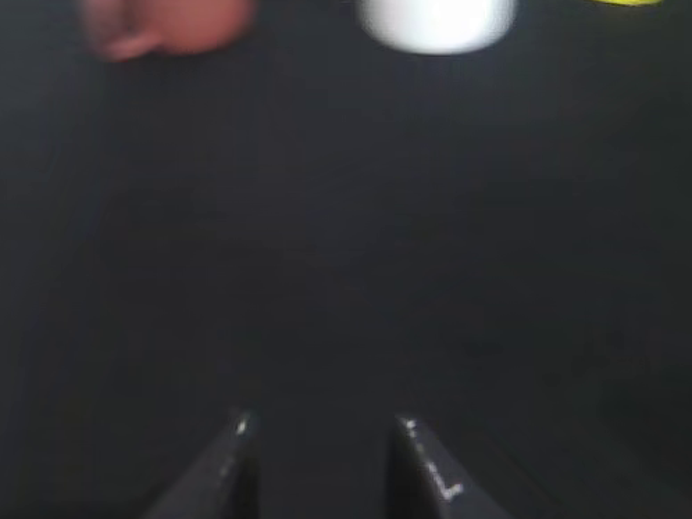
From the wrist camera's point of view, how high or low is the white cup relative to the gripper's aim?
A) 7.6 centimeters down
B) 7.6 centimeters up
B) 7.6 centimeters up
Is the white cup leftward or rightward of the gripper?
A) right
B) left
A) right
How much does the wrist need to advance for the fingertips to be even with the white cup?
A) 69.7 centimeters
B) 33.0 centimeters
B) 33.0 centimeters
